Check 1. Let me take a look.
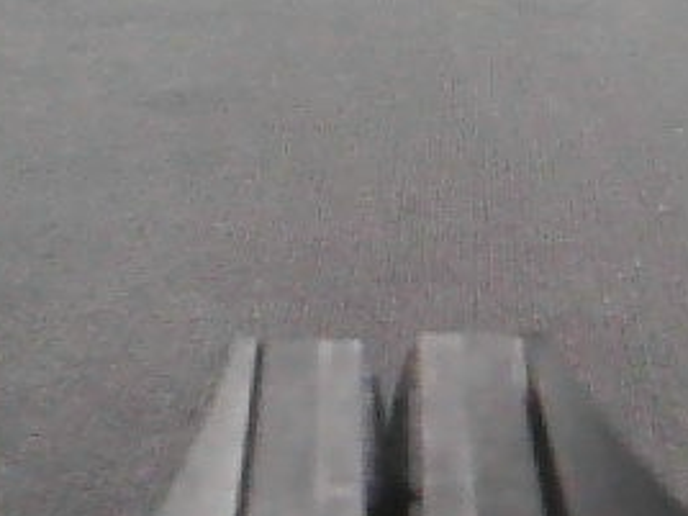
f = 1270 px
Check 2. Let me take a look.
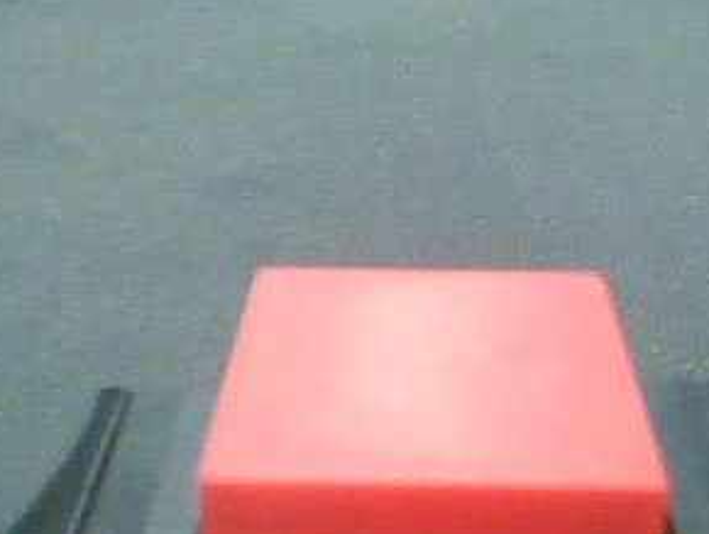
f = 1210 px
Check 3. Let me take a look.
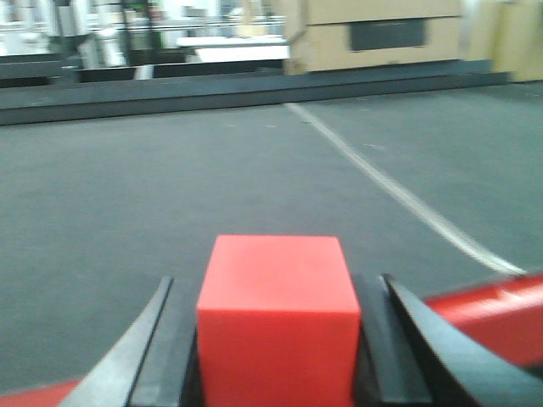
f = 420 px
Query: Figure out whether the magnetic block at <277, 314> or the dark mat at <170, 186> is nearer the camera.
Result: the magnetic block
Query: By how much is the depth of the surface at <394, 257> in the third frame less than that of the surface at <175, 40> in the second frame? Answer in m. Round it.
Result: 0.29 m
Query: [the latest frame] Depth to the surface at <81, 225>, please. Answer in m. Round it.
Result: 0.63 m
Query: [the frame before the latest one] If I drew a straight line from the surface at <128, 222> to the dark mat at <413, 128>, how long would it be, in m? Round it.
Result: 0.17 m
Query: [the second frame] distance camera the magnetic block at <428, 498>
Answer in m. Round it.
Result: 0.09 m
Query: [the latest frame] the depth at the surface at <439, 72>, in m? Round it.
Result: 1.47 m
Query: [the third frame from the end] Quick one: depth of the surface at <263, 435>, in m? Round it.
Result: 0.10 m
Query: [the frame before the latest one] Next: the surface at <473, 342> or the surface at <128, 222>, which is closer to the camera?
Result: the surface at <473, 342>
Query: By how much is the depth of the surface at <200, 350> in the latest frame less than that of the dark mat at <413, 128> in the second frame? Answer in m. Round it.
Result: 0.59 m
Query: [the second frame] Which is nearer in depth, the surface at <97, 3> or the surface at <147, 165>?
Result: the surface at <147, 165>
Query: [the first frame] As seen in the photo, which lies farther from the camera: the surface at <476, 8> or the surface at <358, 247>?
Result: the surface at <476, 8>
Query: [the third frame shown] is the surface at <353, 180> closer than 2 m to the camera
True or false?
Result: true
